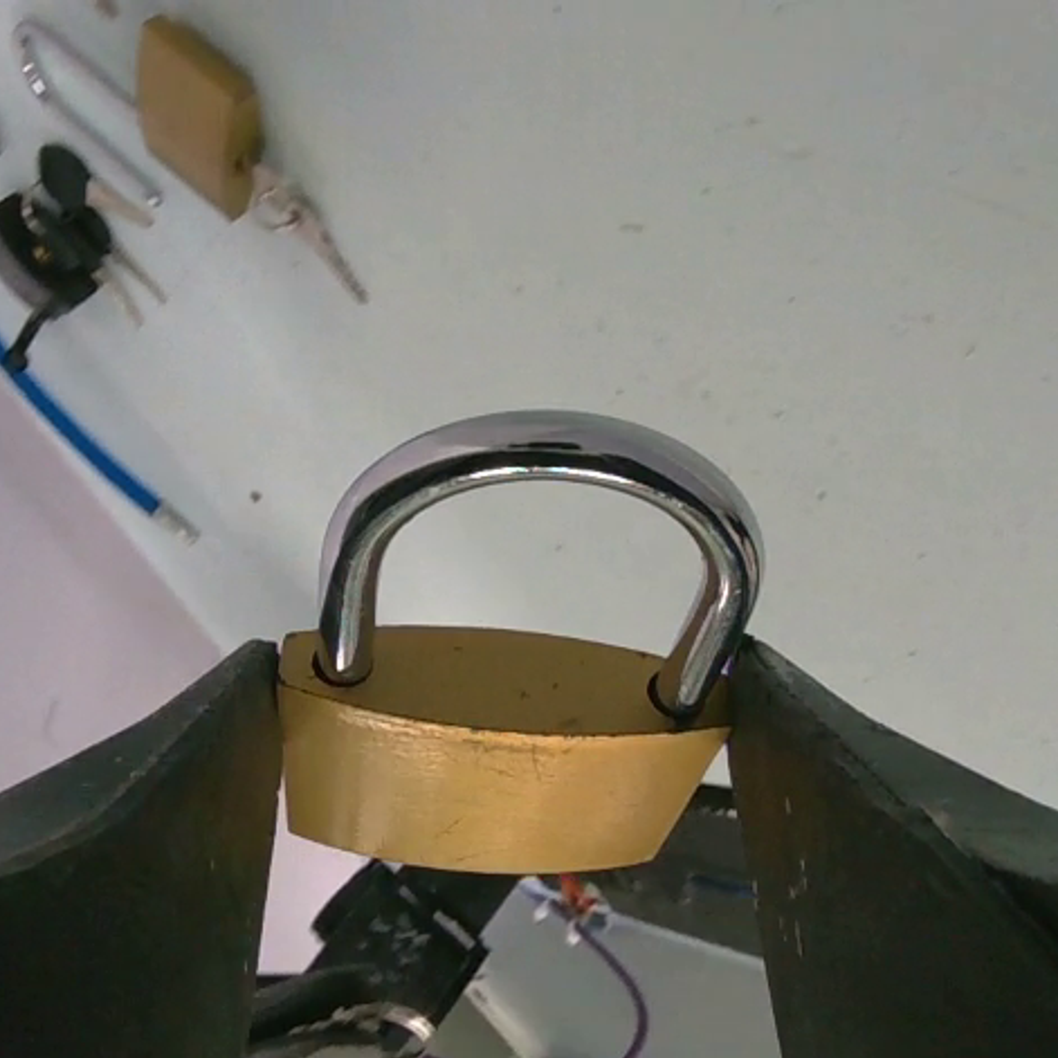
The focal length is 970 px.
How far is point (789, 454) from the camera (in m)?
0.291
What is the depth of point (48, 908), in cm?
6.5
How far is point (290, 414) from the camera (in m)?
0.454
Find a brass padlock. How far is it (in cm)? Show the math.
Position in the image: (497, 751)
Endpoints: (321, 603), (724, 684)
Size in pixels = sqrt((724 - 321)^2 + (684 - 603)^2) = 411 px
Real size ≈ 5.5 cm
Depth = focal length * real size / size in pixels = 970 * 5.5 / 411 = 13.0 cm
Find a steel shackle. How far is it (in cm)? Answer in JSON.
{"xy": [569, 448], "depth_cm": 10.4}
